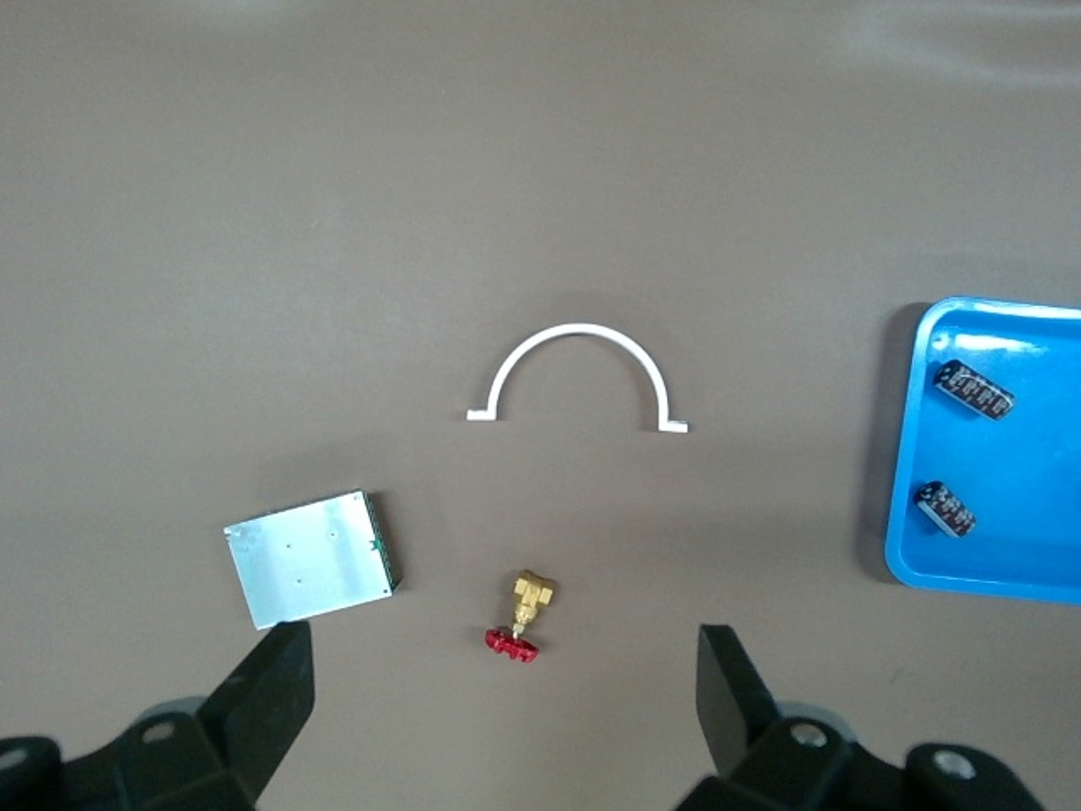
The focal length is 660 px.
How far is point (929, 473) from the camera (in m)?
0.610
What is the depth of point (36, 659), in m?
0.628
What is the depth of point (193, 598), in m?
0.624
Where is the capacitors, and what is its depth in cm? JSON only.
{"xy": [946, 511], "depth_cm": 58.3}
